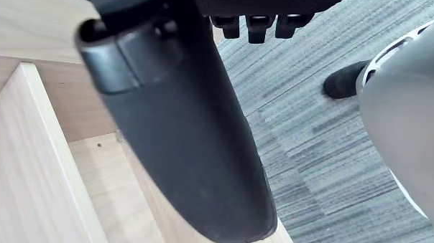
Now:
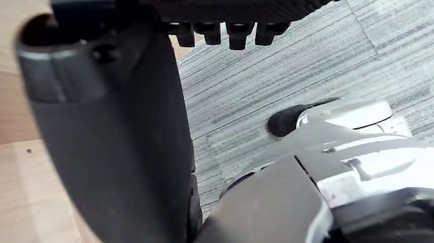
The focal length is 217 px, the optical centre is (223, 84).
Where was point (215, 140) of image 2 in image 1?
[268, 114]
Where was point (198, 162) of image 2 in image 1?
[254, 138]
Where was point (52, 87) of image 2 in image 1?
moved
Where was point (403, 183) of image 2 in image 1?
out of view
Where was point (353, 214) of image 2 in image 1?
out of view
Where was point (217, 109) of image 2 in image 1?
[266, 82]
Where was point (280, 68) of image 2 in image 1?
[330, 27]
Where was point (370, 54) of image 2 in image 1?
out of view
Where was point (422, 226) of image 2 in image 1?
out of view
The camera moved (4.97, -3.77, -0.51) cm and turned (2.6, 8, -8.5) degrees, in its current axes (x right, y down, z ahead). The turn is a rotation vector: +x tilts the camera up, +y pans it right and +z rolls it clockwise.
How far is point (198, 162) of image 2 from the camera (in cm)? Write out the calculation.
In image 1: (254, 138)
Lens distortion: small
Corrected for the turn = (254, 138) rotated by (-2.6, -8, 8.5) degrees = (215, 150)
Disparity in x = 215 - 198 = 17 px
Pixels from centre = 215 - 223 = -8 px
Depth = (focal length * move right - pixels from centre * move ahead) / disparity = (217 * 4.97 - (-8) * (-0.51)) / 17 = (1078.49 - 4.08) / 17 = 1074.41 / 17 = 63.2 cm
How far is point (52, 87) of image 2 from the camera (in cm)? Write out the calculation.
In image 1: it moved, so can't triangulate
Depth ~ 4.2 cm
